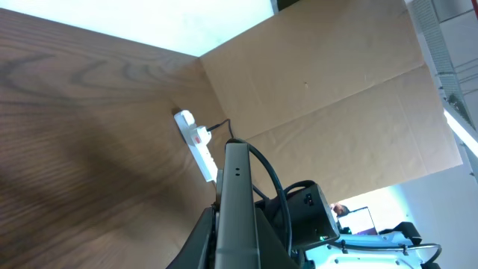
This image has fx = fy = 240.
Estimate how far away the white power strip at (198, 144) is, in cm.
67.4
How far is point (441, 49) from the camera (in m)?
2.885
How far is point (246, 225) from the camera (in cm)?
7.4
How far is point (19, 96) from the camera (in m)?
0.307
